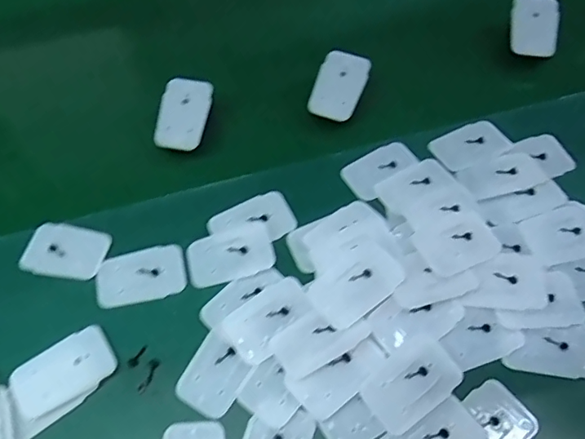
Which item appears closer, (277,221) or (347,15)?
(277,221)

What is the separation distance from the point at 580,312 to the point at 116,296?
36.6 cm

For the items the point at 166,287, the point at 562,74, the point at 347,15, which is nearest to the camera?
the point at 166,287

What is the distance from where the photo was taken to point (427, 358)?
1.212 ft

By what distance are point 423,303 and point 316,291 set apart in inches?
3.22

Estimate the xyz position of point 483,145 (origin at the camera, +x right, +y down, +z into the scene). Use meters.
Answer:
(0.180, -0.070, 0.480)

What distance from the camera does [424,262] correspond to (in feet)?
1.30

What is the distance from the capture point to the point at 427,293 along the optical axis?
15.28 inches

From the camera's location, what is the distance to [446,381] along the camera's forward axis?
1.182 ft

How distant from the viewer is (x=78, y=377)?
376 millimetres

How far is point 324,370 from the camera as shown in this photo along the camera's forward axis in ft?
1.21

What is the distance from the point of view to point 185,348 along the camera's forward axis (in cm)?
39.2

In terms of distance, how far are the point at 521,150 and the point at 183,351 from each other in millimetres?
347

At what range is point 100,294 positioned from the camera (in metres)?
0.41

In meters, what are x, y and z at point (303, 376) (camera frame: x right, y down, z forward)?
(0.008, 0.113, 0.366)

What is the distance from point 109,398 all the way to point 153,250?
12.3cm

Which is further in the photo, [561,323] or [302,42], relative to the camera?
[302,42]

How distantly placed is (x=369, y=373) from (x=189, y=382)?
133 millimetres

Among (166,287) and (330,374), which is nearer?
(330,374)

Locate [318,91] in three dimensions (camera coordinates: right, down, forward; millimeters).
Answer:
(26, -127, 507)

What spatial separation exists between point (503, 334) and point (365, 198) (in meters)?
0.16

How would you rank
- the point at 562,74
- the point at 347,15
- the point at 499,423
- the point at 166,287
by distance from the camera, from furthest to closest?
the point at 347,15
the point at 562,74
the point at 166,287
the point at 499,423

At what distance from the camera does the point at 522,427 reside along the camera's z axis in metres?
0.35
